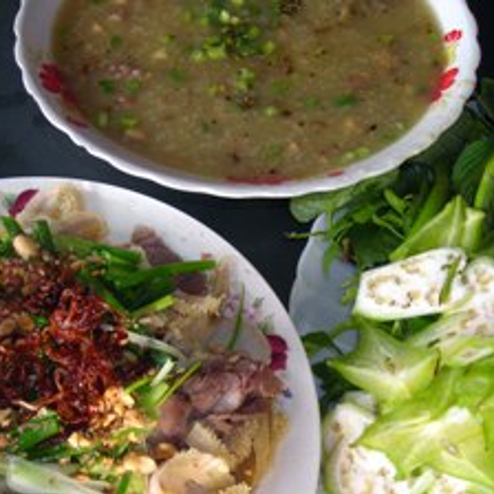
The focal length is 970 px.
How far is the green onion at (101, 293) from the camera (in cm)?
40.6
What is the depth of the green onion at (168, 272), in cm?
45.1
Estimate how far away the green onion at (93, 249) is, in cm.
45.8
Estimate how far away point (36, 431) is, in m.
0.39
